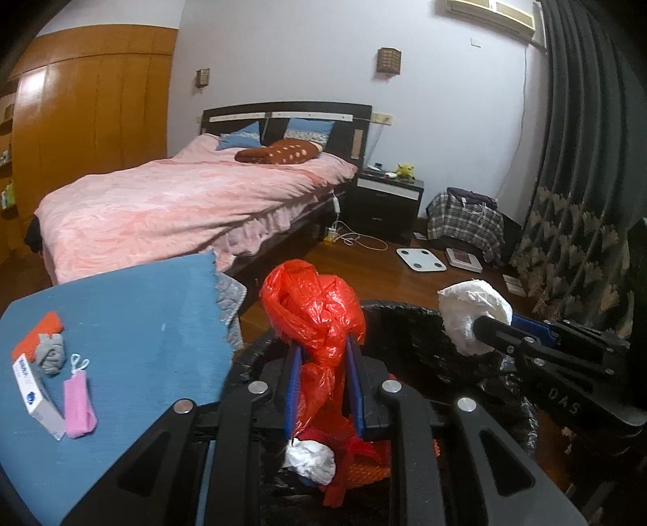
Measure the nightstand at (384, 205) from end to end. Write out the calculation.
True size: about 51.7 cm
Edges: (348, 196), (417, 214)
Apparent size = sqrt((417 - 348)^2 + (214 - 196)^2) = 71 px
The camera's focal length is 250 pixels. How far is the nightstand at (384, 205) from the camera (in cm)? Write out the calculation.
Distance from the camera = focal length * true size / apparent size = 250 * 51.7 / 71 = 182.0 cm
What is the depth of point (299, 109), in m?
1.860
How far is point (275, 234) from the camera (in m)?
1.118
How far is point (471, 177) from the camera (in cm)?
164.0
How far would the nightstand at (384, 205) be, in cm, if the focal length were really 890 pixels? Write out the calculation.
Distance from the camera = focal length * true size / apparent size = 890 * 51.7 / 71 = 648.1 cm
